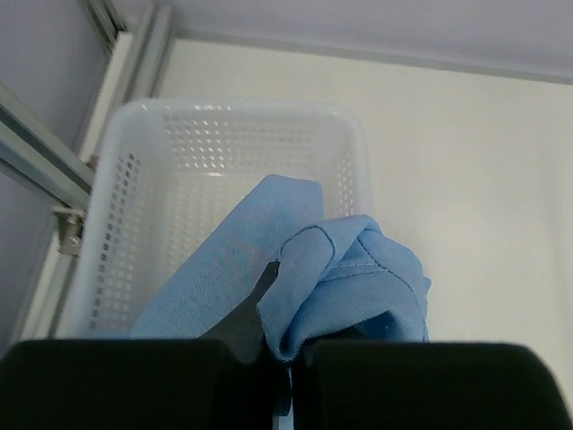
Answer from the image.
Question: Where in the image can you see a white perforated container?
Answer: [232, 142]

